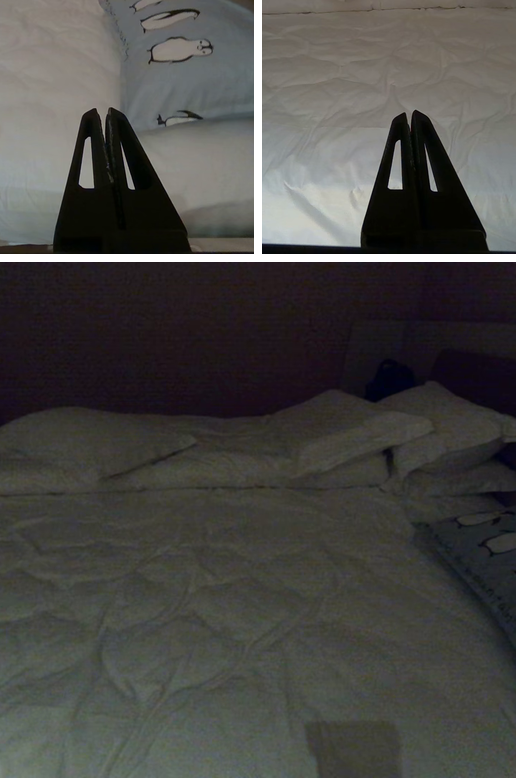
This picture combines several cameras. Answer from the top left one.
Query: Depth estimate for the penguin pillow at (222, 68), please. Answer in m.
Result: roughly 0.460 m
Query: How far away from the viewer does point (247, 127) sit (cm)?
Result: roughly 53.6 cm
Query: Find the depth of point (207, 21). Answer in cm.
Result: roughly 51.2 cm
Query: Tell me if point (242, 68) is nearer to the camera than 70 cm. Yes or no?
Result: yes
